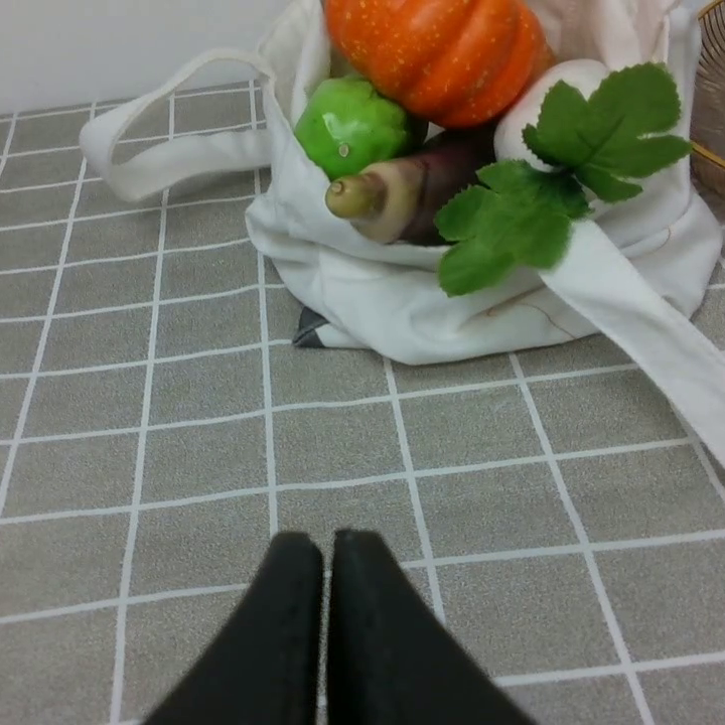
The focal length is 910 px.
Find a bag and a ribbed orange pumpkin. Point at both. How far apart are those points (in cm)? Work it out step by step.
Bag: pixel (621, 290), depth ≈ 26.5 cm
Ribbed orange pumpkin: pixel (451, 56), depth ≈ 31.3 cm
Offset across the image ≈ 9.4 cm
Depth offset = 31.3 - 26.5 = 4.8 cm
Total distance = sqrt(offset across the image^2 + depth offset^2) = sqrt(9.4^2 + 4.8^2) = 10.6 cm
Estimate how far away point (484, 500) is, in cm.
28.7
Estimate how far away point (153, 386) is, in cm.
33.9
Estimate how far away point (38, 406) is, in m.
0.337
